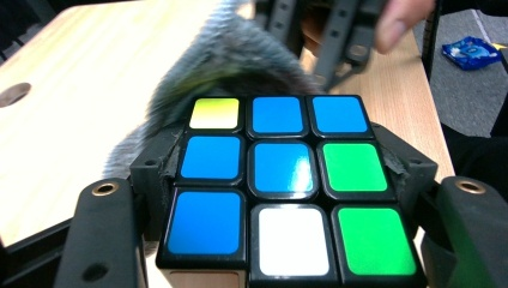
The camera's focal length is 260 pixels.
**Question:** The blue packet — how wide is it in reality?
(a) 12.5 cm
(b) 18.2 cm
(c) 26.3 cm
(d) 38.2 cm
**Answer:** (b)

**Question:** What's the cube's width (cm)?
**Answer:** 1.9 cm

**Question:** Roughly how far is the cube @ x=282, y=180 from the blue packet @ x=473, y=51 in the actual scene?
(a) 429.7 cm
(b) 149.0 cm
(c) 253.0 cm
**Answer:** (b)

